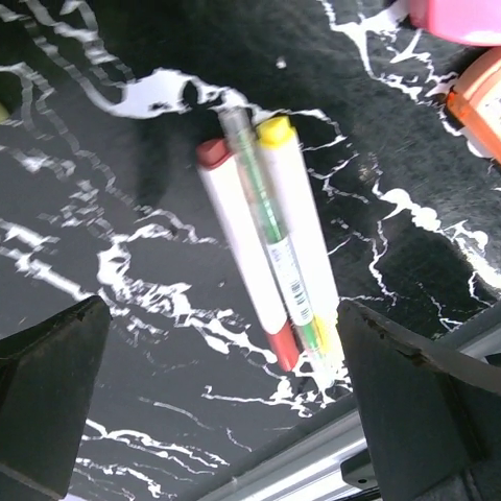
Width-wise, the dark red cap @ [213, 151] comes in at 1.1 centimeters.
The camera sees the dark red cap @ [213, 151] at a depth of 14.1 centimeters.
